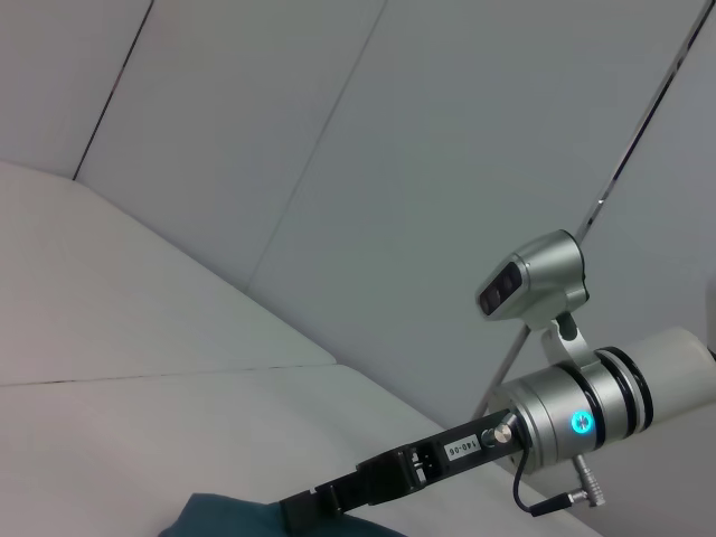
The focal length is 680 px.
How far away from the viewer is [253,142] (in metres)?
1.028

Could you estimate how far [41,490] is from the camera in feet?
1.230

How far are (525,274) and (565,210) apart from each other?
1.284 ft

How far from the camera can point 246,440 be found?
554 mm

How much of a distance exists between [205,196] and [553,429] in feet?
2.472

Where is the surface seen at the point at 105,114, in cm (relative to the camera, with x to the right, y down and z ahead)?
(-40.9, -26.6, 115.0)

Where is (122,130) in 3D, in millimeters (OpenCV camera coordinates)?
(-378, -237, 1138)

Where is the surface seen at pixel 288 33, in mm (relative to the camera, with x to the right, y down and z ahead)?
(-92, -354, 1009)

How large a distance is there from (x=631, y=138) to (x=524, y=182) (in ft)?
0.421

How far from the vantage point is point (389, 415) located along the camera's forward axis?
31.59 inches

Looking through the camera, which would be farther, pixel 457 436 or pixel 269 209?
pixel 269 209

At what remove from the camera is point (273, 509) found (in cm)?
45.3

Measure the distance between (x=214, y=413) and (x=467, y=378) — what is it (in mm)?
390

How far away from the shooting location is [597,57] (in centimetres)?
81.1

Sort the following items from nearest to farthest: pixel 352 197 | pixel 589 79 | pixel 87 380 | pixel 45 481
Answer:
pixel 45 481
pixel 87 380
pixel 589 79
pixel 352 197

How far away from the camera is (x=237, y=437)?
551 mm

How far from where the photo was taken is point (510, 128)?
853 mm

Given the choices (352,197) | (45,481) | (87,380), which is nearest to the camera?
(45,481)

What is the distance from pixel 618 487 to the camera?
2.557 ft

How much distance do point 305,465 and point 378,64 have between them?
0.590 meters

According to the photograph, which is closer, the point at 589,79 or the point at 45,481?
the point at 45,481

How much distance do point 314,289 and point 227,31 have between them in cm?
42.8

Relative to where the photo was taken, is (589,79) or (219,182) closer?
(589,79)
